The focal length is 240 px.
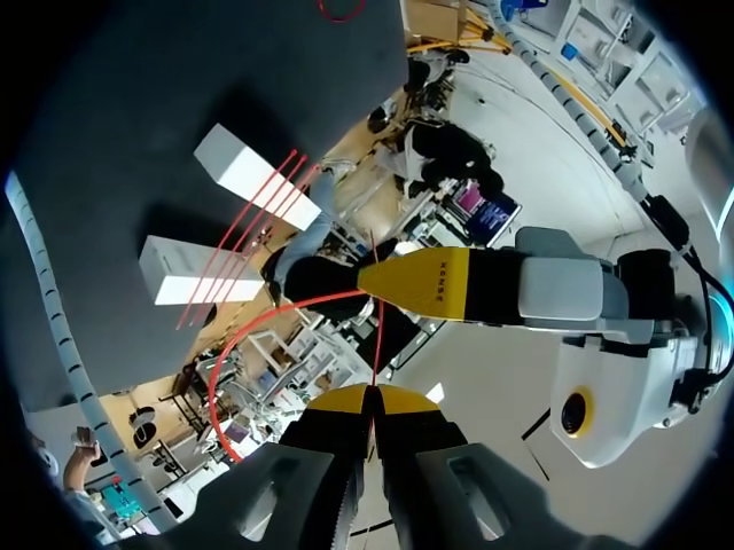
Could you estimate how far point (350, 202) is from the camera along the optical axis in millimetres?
2582

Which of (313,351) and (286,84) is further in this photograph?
(313,351)

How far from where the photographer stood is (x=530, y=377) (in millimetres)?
1899

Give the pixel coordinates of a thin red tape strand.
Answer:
[379, 330]

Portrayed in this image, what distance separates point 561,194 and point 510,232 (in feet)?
6.707

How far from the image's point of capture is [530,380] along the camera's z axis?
1.859m

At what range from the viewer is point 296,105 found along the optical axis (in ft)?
1.129

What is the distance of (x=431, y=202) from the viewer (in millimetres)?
1930

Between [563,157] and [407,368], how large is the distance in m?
5.747

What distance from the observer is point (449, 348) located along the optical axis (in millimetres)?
4804

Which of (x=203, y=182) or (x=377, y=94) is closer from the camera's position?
(x=203, y=182)

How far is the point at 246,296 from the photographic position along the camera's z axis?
0.498 meters

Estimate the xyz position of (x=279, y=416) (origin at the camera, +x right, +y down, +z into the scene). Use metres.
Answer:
(-1.096, 1.588, 2.342)

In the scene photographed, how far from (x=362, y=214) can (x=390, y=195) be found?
59.7 centimetres

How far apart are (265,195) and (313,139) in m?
0.218

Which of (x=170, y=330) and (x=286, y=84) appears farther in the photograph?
(x=170, y=330)

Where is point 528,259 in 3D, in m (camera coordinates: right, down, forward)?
(0.052, -0.007, 0.070)

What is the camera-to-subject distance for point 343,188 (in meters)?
2.274
